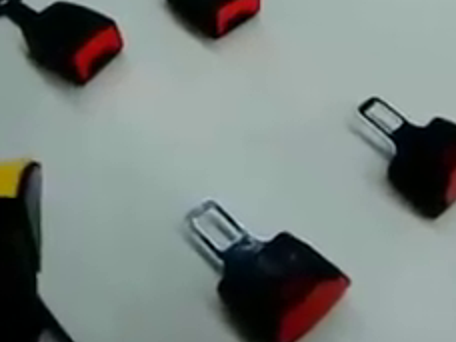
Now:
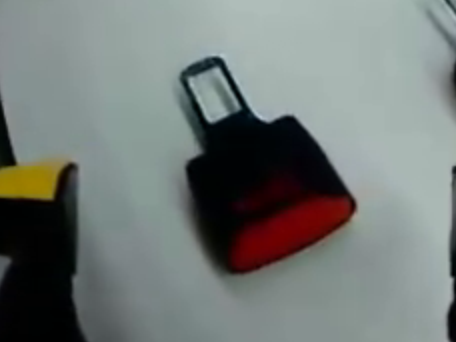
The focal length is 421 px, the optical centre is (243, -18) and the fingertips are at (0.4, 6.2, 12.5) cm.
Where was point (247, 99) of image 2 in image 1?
[243, 227]
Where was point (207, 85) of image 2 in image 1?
[208, 223]
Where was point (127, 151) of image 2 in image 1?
[154, 290]
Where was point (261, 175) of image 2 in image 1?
[277, 276]
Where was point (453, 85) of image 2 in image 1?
[389, 182]
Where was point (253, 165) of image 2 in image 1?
[268, 271]
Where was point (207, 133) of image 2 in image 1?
[221, 258]
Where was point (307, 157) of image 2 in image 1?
[306, 256]
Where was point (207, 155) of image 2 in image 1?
[227, 275]
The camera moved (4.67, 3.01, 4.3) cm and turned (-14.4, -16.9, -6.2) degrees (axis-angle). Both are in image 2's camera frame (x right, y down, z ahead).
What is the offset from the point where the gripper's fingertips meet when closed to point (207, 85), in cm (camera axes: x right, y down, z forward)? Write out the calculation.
Same point in image 1: (208, 223)
Lens distortion: too large to triangulate
Depth ≈ 18.4 cm
Right of the camera = (x - centre x) · depth / focal length = (207 - 243) · 18.4 / 421 = -1.6 cm
Down from the camera = (y - centre y) · depth / focal length = (85 - (-18)) · 18.4 / 421 = 4.5 cm
From the fingertips = (right, down, depth) - fingertips = (-1.6, 4.5, 18.4) - (0.4, 6.2, 12.5) = (-2.0, -1.7, 5.9) cm
Would the fingertips close on that exact spot? no
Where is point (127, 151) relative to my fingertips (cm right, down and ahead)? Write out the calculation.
Same point in image 1: (154, 290)
Lens distortion: too large to triangulate
Depth ≈ 16.6 cm
Right of the camera ≈ -5.0 cm
Down from the camera ≈ 7.2 cm
From the fingertips = (right, down, depth) - fingertips = (-5.0, 7.2, 16.6) - (0.4, 6.2, 12.5) = (-5.4, 1.0, 4.1) cm
Would the fingertips close on that exact spot? no
